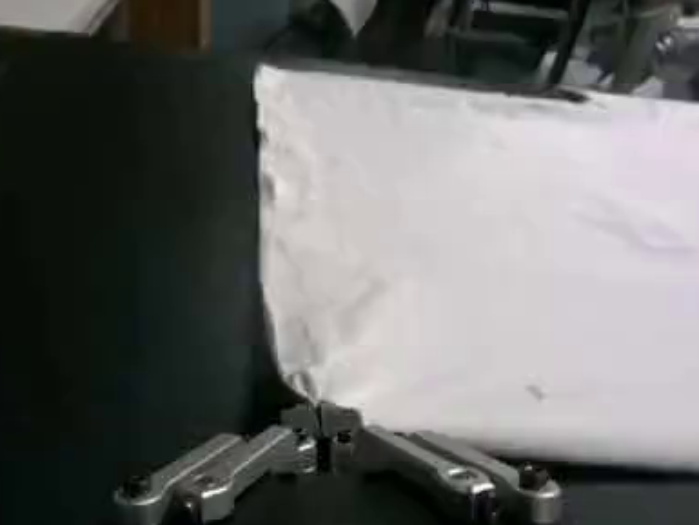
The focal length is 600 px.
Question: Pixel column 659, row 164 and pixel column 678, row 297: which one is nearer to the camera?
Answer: pixel column 678, row 297

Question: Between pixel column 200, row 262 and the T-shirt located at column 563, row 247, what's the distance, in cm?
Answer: 24.2

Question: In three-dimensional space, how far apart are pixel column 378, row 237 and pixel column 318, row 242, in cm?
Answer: 4.2

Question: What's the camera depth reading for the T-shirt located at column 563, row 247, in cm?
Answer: 42.0

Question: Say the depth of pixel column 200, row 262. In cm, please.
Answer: 34.5

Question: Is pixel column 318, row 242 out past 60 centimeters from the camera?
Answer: No

